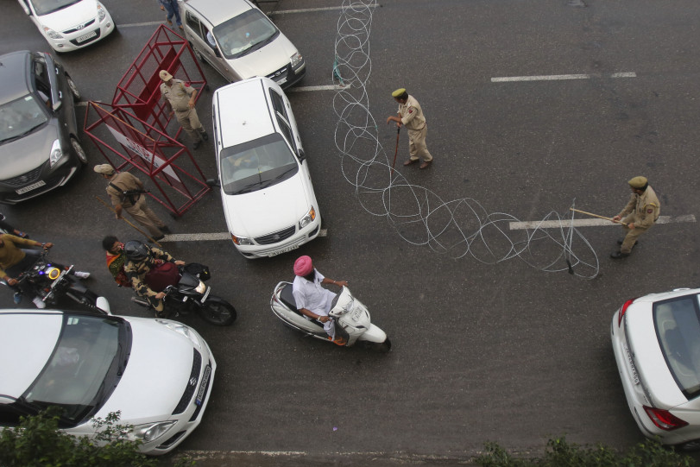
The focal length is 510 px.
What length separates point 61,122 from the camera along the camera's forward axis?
10358mm

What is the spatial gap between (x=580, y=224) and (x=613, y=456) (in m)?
4.43

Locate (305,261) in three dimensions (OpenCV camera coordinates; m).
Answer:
(-0.50, 0.31, 6.32)

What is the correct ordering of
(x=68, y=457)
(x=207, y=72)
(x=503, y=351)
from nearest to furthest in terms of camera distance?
(x=68, y=457) < (x=503, y=351) < (x=207, y=72)

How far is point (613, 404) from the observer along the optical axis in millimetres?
5888

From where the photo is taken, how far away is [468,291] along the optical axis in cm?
725

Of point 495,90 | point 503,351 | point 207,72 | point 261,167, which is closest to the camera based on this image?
point 503,351

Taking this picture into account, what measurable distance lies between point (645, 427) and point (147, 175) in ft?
29.7

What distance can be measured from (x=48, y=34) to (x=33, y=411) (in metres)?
10.3

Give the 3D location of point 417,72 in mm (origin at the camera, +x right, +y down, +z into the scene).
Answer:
(1495, -3529, 10651)

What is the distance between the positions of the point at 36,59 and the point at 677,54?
1329cm

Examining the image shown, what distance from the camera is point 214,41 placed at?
10.7 meters

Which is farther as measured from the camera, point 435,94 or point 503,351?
point 435,94

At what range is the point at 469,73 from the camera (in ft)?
33.9

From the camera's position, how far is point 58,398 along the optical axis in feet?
20.9

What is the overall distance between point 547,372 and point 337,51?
863cm

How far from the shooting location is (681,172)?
25.3ft

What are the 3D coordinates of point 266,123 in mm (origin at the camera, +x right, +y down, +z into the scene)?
(-1327, -1837, 8509)

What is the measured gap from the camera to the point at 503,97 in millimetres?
9683

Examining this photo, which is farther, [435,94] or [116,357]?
[435,94]

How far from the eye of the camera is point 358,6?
42.3 feet

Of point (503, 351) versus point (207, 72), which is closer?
point (503, 351)

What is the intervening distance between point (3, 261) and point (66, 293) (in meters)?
0.92
